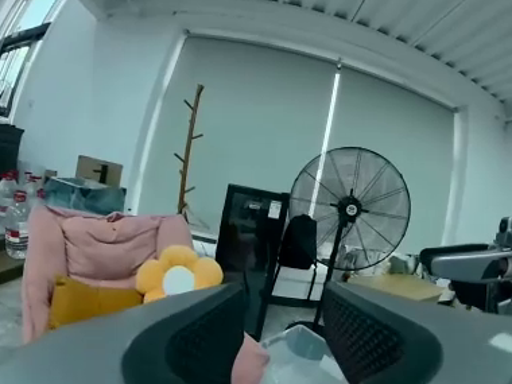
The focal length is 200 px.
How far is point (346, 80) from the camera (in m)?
1.950
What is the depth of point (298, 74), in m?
1.903
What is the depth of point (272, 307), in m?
1.636
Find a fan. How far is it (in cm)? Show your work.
Pixel: (353, 192)
Endpoints: (317, 227), (403, 179)
Size in pixels = √((403 - 317)² + (227 - 179)²) = 98 px
Actual size ≈ 61.8 cm
Depth = focal length · actual size / size in pixels = 200 · 61.8 / 98 = 126.1 cm
